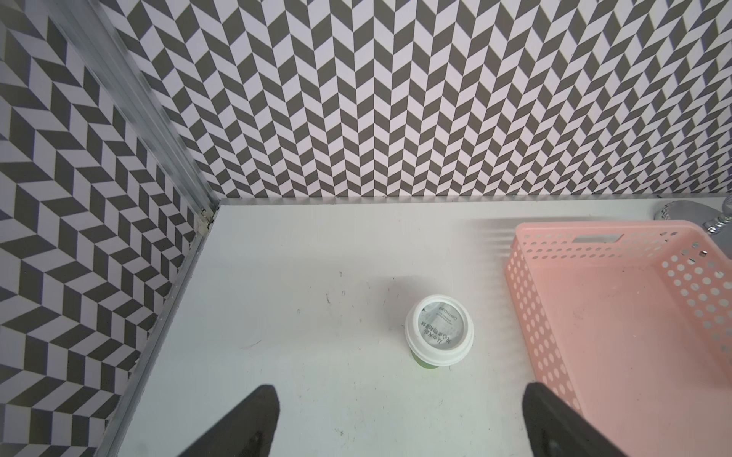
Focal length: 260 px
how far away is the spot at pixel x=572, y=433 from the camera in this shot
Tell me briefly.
The depth of the spot at pixel x=572, y=433 is 2.6 inches.
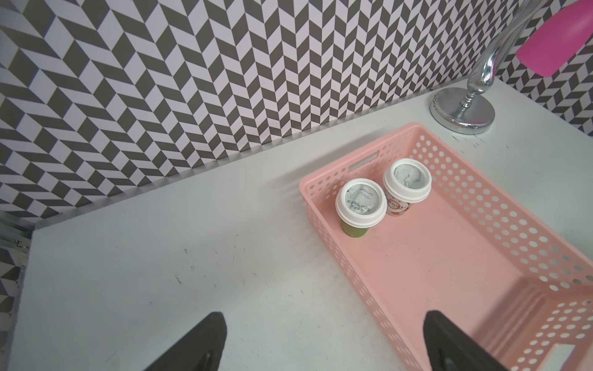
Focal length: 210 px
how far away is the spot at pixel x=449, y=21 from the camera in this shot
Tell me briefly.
The depth of the spot at pixel x=449, y=21 is 18.5 inches.
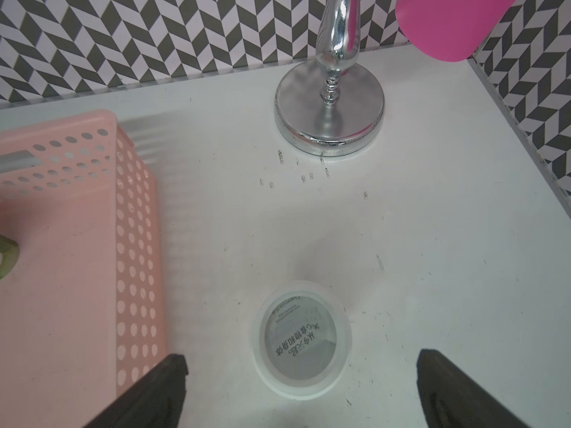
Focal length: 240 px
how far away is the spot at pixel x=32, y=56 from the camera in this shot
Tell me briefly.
The depth of the spot at pixel x=32, y=56 is 12.8 inches.
